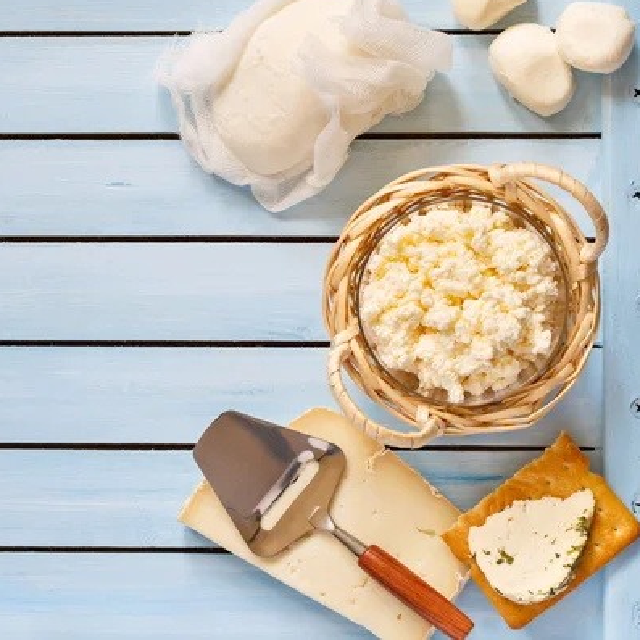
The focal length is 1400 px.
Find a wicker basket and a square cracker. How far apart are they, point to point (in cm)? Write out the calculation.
Wicker basket: at (544, 221), depth ≈ 74.9 cm
Square cracker: at (540, 484), depth ≈ 79.9 cm
Gap in the image plane ≈ 14.7 cm
Depth gap = 79.9 - 74.9 = 5.0 cm
Distance = sqrt(gap in the image plane^2 + depth gap^2) = sqrt(14.7^2 + 5.0^2) = 15.5 cm
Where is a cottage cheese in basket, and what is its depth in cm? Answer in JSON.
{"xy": [461, 300], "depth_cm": 73.4}
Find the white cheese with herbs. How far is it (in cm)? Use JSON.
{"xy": [534, 545], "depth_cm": 79.1}
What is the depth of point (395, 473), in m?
0.812
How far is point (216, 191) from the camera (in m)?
0.822
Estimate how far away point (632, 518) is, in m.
0.791
